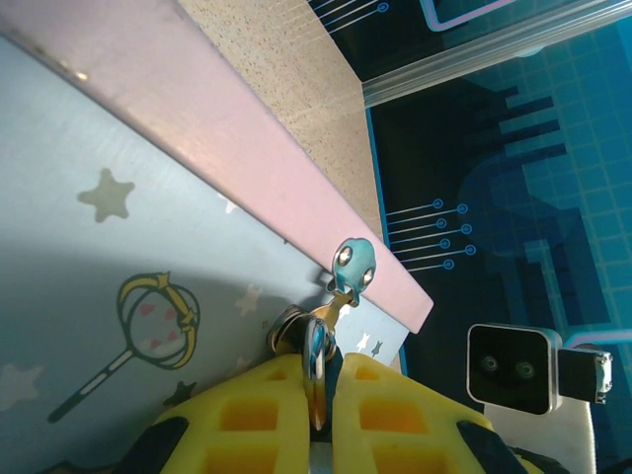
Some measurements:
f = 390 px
[request] Please report the distance between the lens and the surface at (357, 187).
[reply] Depth: 0.578 meters.
[request] Please report the distance between the lens and the surface at (496, 280).
[reply] Depth: 0.618 meters.
[request] Please report the distance between the lens and the surface at (457, 268).
[reply] Depth: 0.648 meters.
[request] Please report the distance between the lens and the surface at (455, 90).
[reply] Depth: 0.707 meters.
[request] Please report the distance between the lens and the surface at (291, 371).
[reply] Depth: 0.080 meters.
[request] Please report the distance between the lens and the surface at (385, 25).
[reply] Depth: 0.630 meters.
[request] Any idea how far the surface at (313, 284) is from the surface at (291, 371)?
[reply] Around 0.019 meters, point to point.
